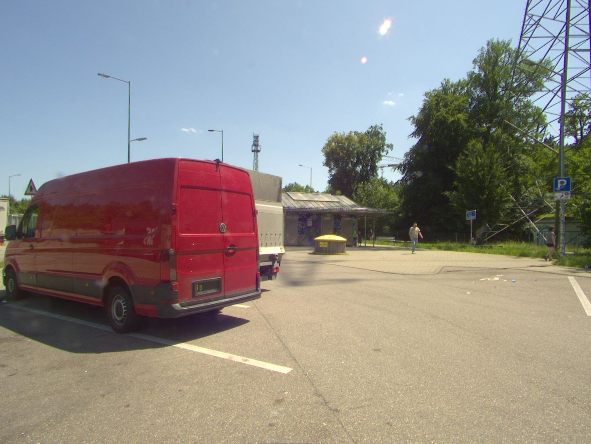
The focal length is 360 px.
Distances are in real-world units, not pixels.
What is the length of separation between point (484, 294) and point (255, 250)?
5.91 metres

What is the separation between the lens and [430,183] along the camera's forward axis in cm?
4959

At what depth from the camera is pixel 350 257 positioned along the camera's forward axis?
64.6 feet

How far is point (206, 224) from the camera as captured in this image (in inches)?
207

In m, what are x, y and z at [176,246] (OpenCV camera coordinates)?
(-1.60, 0.32, 4.84)

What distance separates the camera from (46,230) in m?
6.94

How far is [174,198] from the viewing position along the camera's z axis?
192 inches

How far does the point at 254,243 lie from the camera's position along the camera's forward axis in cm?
612

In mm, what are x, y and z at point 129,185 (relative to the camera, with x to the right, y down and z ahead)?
(-2542, -537, 5456)

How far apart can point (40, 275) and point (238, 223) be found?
4334 millimetres

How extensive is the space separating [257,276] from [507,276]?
10110 mm

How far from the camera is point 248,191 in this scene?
239 inches

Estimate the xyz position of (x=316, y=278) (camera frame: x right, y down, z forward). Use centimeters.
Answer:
(69, 178, 1200)

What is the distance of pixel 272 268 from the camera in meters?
9.04

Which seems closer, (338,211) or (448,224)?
(338,211)

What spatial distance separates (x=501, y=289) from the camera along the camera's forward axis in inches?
385

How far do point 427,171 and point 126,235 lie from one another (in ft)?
201

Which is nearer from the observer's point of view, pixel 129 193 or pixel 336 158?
pixel 129 193

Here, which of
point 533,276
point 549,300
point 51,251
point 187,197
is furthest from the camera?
point 533,276

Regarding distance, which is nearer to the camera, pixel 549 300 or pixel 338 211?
pixel 549 300

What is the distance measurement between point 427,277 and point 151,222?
966 cm

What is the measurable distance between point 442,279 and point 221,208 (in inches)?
344

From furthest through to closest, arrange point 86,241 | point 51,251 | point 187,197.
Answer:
point 51,251 → point 86,241 → point 187,197
